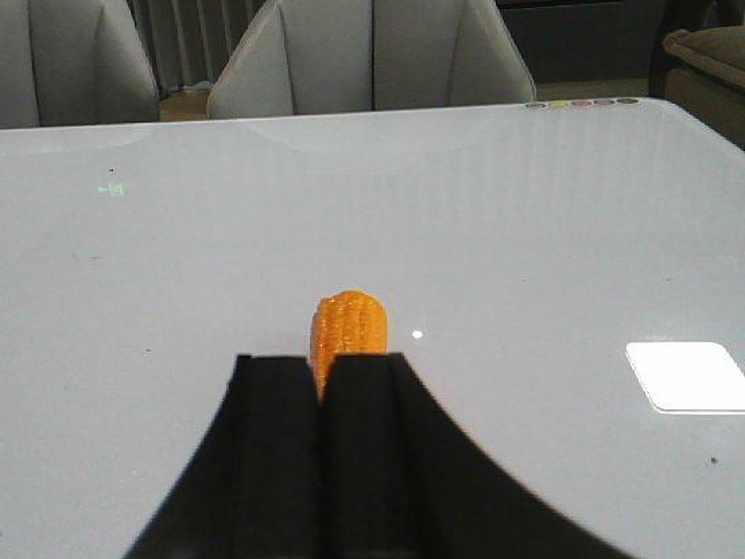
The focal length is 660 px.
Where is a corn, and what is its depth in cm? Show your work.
Pixel: (350, 326)
Edge pixels: (310, 344), (387, 344)
Size in the image = 387 - 310 = 77 px
True size ≈ 4.4 cm
Depth = focal length · true size / size in the image = 660 · 4.4 / 77 = 37.7 cm
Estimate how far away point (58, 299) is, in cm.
51.8
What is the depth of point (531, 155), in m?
0.722
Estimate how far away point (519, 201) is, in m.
0.617
